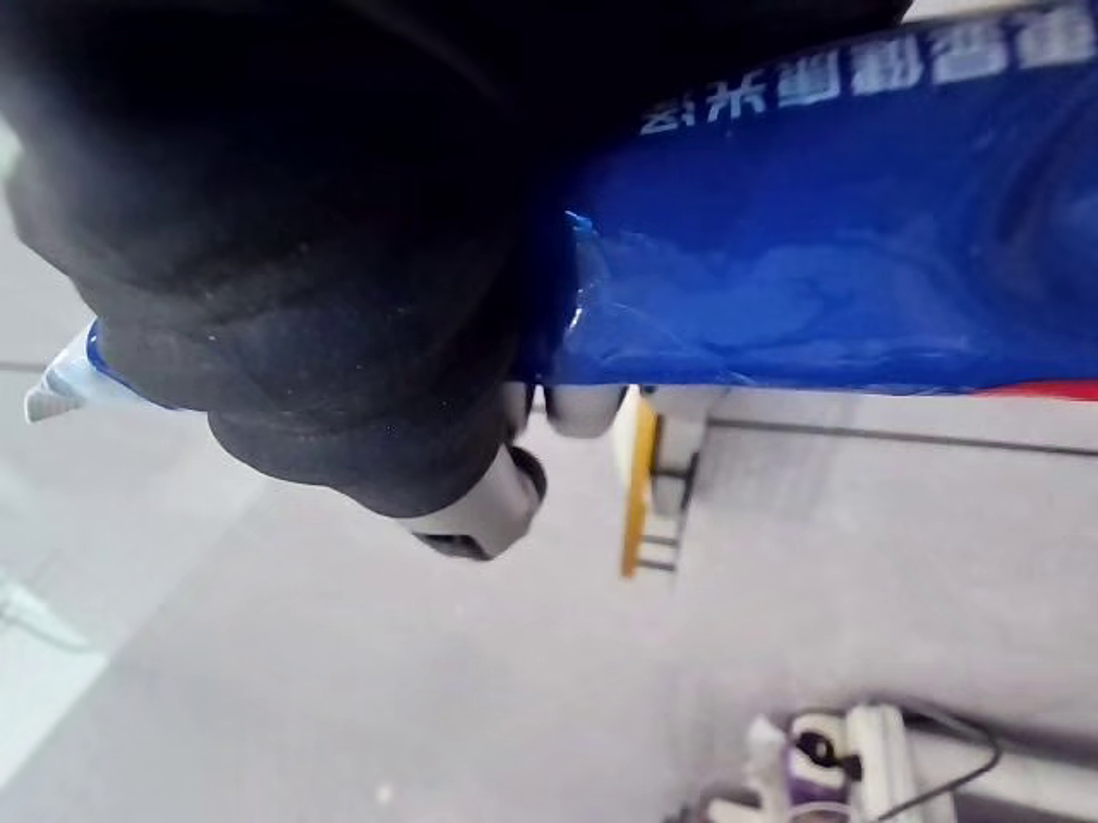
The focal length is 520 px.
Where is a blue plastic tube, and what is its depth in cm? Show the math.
Pixel: (822, 258)
Edges: (811, 55), (811, 388)
Apparent span = 388 - 55 = 333 px
True span ≈ 3.9 cm
Distance from the camera = focal length * true span / apparent span = 520 * 3.9 / 333 = 6.1 cm
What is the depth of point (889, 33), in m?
0.057
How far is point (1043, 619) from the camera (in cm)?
53.4
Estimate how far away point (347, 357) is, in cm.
6.2
